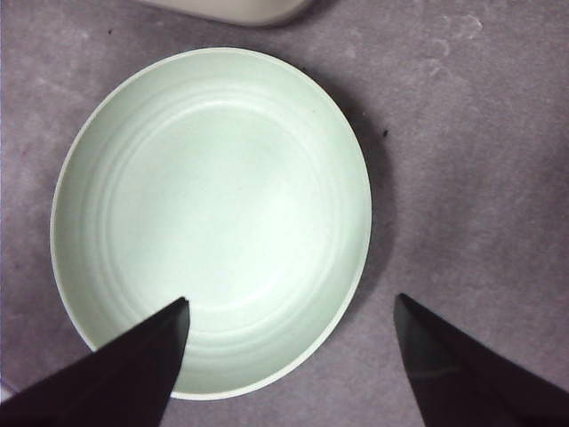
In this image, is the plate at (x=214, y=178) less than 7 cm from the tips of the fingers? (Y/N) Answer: N.
